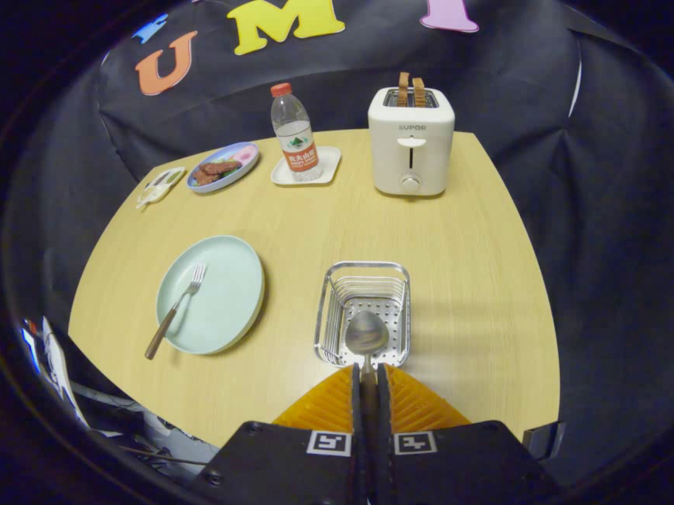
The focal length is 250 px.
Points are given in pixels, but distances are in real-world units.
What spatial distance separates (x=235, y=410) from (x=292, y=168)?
461mm

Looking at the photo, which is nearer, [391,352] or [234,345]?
[391,352]

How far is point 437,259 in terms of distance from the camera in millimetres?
319

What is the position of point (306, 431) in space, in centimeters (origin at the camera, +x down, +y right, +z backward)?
(7.0, -1.4, -6.3)

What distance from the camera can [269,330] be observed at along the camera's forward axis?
0.999 ft

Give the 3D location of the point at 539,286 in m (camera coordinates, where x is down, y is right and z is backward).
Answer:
(0.053, 0.275, -0.255)

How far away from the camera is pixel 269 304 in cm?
33.0

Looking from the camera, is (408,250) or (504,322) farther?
(408,250)

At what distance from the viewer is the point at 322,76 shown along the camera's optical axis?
1.791 ft

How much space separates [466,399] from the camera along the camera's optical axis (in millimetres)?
202

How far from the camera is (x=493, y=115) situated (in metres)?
0.54

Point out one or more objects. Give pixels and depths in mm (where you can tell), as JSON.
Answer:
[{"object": "fork", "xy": [176, 309], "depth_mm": 319}, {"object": "wire cutlery holder", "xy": [335, 278]}, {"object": "water bottle", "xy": [295, 134]}, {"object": "small dish", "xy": [159, 185]}, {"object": "white toaster", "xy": [410, 141], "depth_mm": 289}, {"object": "spoon", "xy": [367, 334]}]

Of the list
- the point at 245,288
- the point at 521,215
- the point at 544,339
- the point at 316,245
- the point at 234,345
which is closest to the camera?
the point at 544,339

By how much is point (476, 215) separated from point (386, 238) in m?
0.16

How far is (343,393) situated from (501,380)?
0.747 ft

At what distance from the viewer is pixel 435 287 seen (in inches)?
11.64

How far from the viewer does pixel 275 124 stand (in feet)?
1.17

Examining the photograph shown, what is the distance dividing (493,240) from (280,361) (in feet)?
1.15
